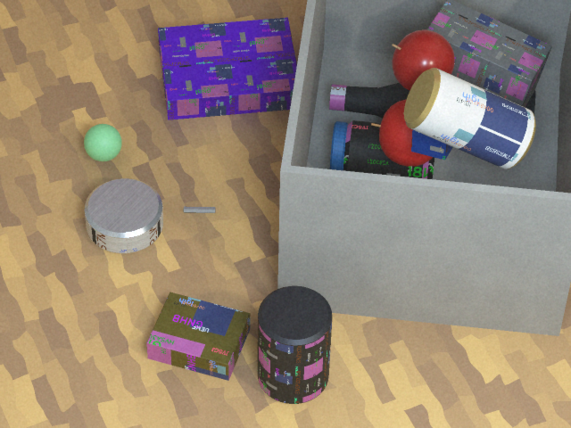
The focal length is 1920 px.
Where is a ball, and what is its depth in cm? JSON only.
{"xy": [103, 143], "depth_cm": 214.2}
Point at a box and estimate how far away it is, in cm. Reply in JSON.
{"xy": [492, 53], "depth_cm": 209.3}
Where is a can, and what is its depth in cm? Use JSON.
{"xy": [469, 119], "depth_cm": 191.6}
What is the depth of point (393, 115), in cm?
205.2
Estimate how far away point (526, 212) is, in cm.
188.1
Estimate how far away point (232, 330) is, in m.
1.988
